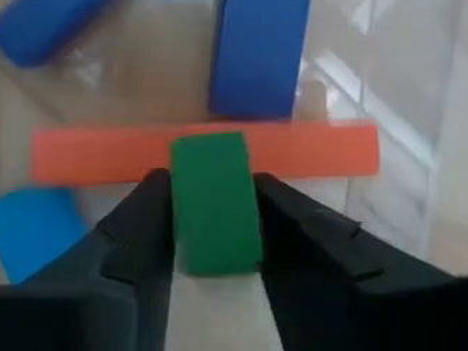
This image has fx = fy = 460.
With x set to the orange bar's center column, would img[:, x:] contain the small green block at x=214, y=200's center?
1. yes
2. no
2

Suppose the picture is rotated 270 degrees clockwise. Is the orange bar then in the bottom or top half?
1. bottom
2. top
2

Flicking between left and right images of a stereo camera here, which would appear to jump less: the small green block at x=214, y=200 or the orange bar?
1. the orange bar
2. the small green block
1

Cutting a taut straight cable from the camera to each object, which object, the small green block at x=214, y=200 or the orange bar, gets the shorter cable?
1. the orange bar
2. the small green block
2

